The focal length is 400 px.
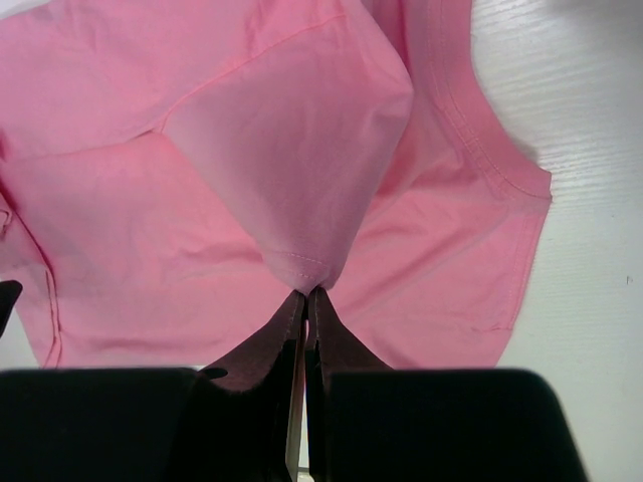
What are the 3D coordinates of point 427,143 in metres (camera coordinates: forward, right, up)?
(0.256, 0.067, 0.065)

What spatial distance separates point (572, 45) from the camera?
0.698 ft

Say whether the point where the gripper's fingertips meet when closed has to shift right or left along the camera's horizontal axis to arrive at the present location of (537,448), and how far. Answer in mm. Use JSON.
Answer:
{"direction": "right", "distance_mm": 21}

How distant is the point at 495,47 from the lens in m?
0.222

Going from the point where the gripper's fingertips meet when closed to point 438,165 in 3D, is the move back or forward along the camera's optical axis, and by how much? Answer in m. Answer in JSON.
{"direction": "forward", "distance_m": 0.112}

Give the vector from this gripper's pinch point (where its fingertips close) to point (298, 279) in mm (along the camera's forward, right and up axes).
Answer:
(6, -4, 5)

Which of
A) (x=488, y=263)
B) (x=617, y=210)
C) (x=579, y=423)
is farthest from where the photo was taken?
(x=579, y=423)

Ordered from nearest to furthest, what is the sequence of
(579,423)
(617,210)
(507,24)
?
(507,24), (617,210), (579,423)

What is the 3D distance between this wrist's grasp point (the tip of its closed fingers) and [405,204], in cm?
15.5

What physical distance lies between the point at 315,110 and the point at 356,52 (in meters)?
0.042

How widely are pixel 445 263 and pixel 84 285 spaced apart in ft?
1.214

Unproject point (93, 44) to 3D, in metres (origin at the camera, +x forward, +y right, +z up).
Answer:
(0.283, -0.166, 0.144)

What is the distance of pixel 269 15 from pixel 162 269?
244 millimetres

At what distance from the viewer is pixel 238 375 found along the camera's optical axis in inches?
2.84

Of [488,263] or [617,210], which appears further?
[488,263]

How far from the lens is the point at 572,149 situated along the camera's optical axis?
0.779 feet

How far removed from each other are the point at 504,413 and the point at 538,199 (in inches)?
9.96

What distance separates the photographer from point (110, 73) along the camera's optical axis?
0.955 ft

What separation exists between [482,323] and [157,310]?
1.029 ft

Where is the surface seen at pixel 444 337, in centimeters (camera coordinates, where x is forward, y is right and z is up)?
(32.9, 10.1, -7.8)

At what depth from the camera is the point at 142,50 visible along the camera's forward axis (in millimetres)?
276

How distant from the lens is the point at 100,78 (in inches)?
11.62

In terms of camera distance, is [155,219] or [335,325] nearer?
[335,325]

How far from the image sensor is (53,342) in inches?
19.48

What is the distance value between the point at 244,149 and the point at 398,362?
226mm

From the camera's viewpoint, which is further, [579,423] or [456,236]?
[579,423]

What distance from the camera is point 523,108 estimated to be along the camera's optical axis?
9.20 inches
